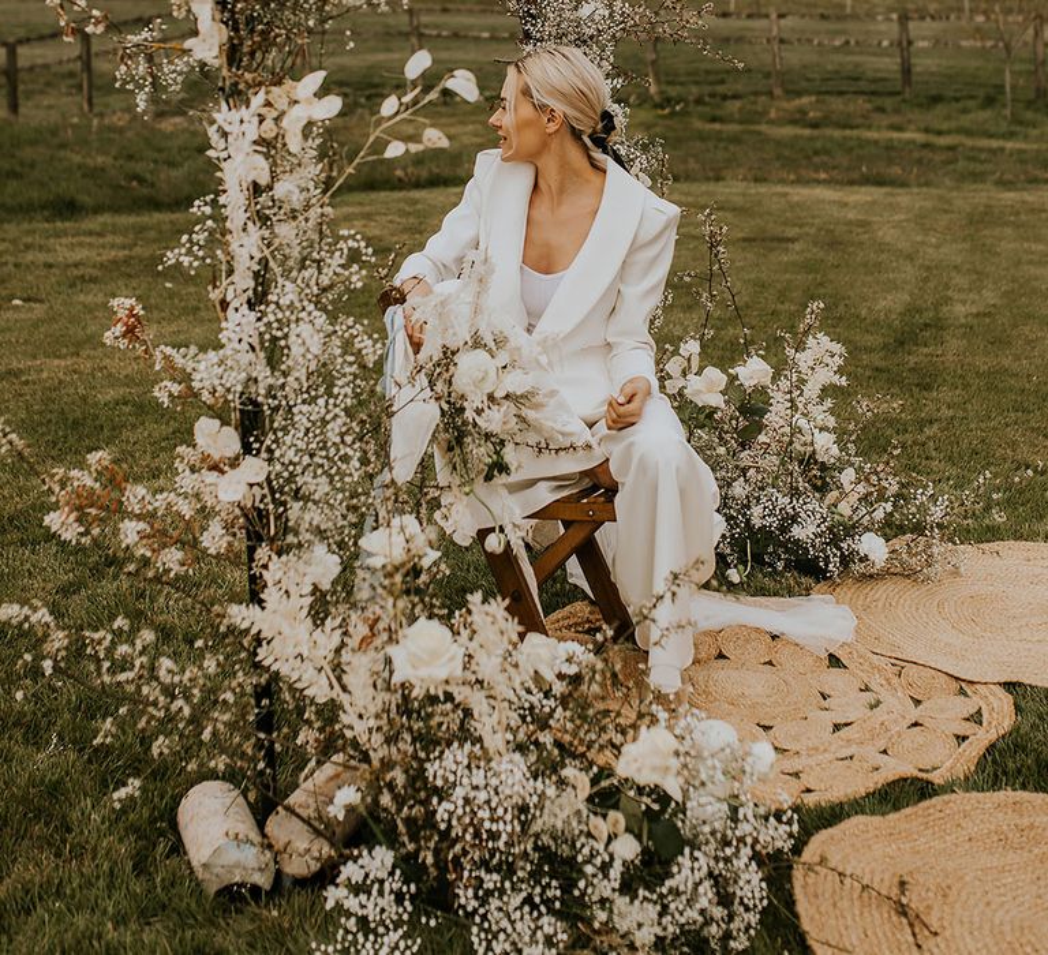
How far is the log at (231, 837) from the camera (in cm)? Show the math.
Edge pixels: (208, 781), (263, 892)
Real span ≈ 29.5 cm
Span in pixels = √((263 - 208)² + (892 - 781)²) = 124 px
Focal length ≈ 1170 px
Distance = focal length · real span / span in pixels = 1170 · 29.5 / 124 = 278.3 cm
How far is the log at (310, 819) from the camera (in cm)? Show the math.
Edge pixels: (367, 770), (277, 862)
Real span ≈ 30.8 cm
Span in pixels = √((367 - 277)² + (862 - 770)²) = 129 px
Distance = focal length · real span / span in pixels = 1170 · 30.8 / 129 = 279.3 cm
